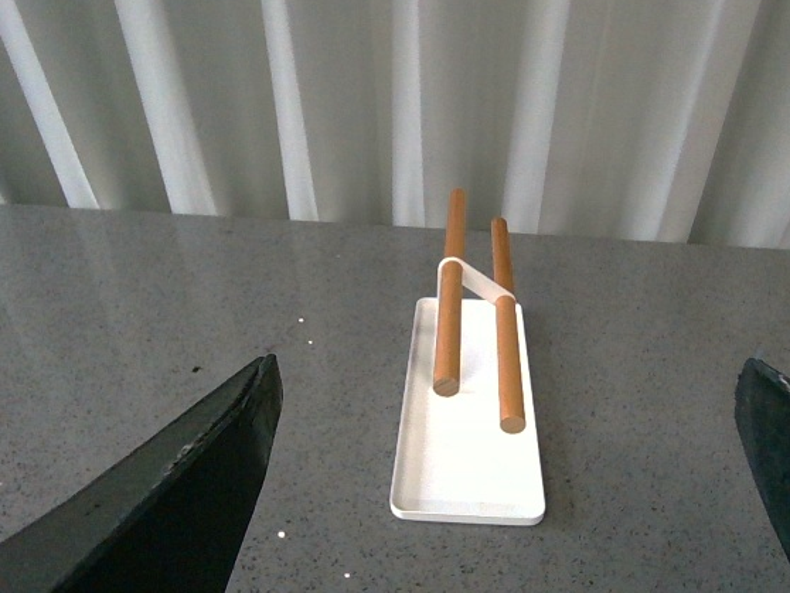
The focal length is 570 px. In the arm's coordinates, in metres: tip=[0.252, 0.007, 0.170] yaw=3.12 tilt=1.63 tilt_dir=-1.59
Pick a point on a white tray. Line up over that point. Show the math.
White tray: at (460, 471)
Where the gripper would land: below the image
Offset right in the image ≈ 0.003 m
Offset up in the image ≈ 0.212 m
Image right, in the arm's axes = (cos(yaw), sin(yaw)) = (cos(3.12), sin(3.12)) = (-1.000, 0.022)
Image up, in the arm's axes = (-sin(yaw), cos(yaw)) = (-0.022, -1.000)
Move = offset right * image right + offset up * image up = 0.003 * (-1.000, 0.022) + 0.212 * (-0.022, -1.000) = (-0.008, -0.212) m
Target = tip + move = (0.252, 0.007) + (-0.008, -0.212) = (0.244, -0.205) m
Length of the move = sqrt((-0.008)^2 + (-0.212)^2) = 0.212 m
Lined up already (within 0.02 m)? 0.212 >= 0.02, so no
